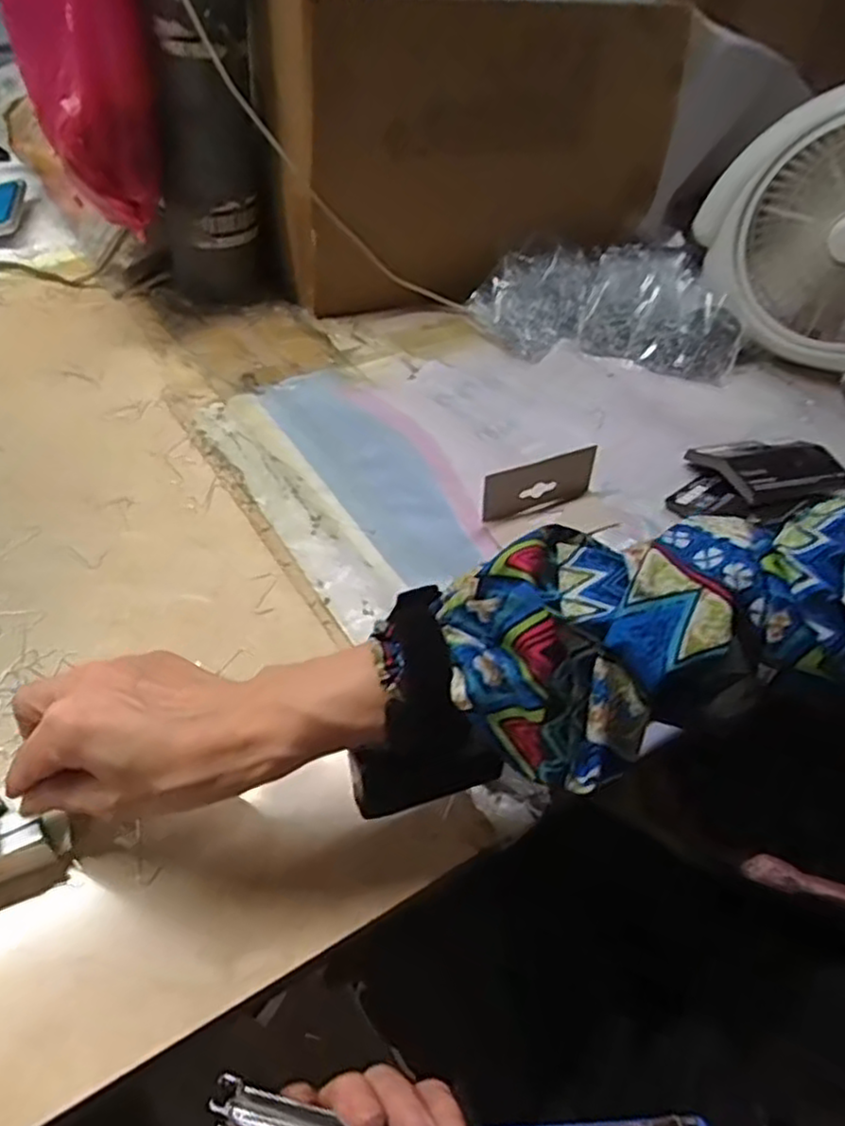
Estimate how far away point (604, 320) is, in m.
0.690
